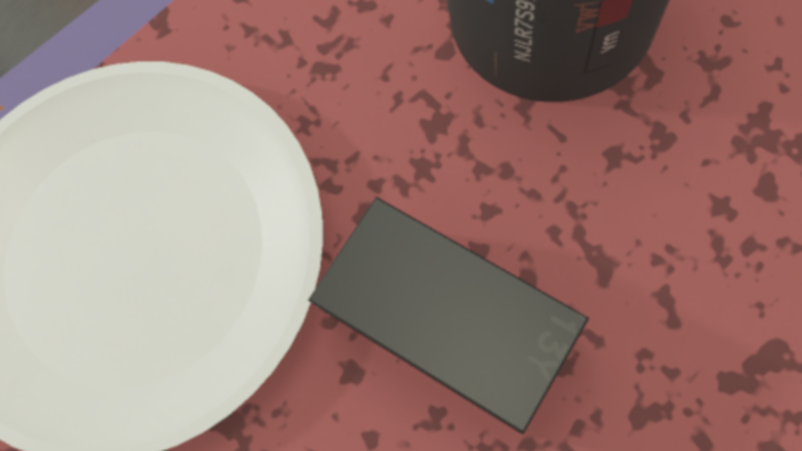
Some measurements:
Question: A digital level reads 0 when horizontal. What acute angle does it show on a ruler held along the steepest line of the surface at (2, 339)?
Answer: Approx. 21 deg.

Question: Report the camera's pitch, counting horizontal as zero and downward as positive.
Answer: Approx. 71 deg.

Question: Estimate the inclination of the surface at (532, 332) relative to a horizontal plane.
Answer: Approx. 0 deg.

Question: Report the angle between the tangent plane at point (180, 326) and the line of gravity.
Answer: Approx. 90 deg.

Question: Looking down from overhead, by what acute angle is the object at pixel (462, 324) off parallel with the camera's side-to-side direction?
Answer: Approx. 33 deg.

